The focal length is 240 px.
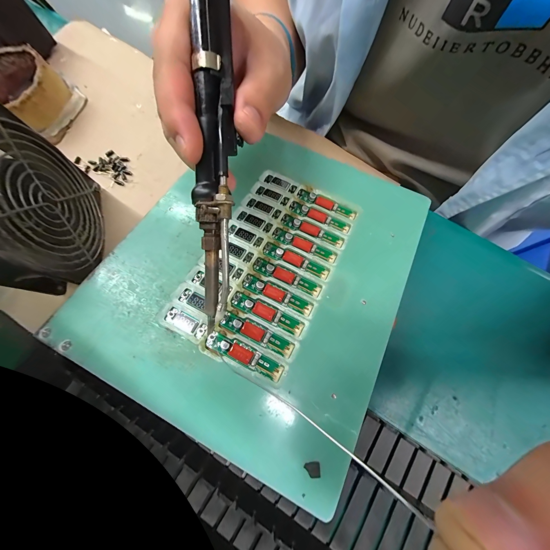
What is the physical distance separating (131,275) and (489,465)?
31.7 cm

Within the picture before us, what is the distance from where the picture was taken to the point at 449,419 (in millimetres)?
197

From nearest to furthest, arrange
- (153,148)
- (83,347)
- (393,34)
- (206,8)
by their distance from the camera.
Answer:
(206,8) → (83,347) → (393,34) → (153,148)

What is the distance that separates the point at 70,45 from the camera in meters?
0.317

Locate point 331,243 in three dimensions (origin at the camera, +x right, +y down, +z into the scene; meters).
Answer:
(0.049, -0.027, 0.205)

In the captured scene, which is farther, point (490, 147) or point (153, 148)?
point (153, 148)

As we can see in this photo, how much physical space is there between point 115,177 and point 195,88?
0.190 m

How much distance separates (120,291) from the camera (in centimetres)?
17.5

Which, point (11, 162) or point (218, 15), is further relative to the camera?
point (11, 162)

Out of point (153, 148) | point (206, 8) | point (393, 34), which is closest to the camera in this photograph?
point (206, 8)

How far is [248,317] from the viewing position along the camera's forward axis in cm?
17.4

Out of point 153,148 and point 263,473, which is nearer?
point 263,473

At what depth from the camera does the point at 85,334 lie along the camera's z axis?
162 millimetres

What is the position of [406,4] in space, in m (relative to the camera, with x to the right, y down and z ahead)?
(0.091, -0.186, 0.163)

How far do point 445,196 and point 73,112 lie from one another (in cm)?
43.5

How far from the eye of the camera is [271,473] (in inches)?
5.39

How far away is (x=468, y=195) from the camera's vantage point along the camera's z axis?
216 mm

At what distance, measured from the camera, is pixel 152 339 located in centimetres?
16.3

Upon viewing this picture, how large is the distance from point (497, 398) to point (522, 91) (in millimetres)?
229

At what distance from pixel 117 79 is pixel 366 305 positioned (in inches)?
16.05

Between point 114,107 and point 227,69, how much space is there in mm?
251

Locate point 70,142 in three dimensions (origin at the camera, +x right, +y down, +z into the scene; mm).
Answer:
(-241, -156, 278)

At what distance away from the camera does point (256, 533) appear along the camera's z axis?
0.176 m
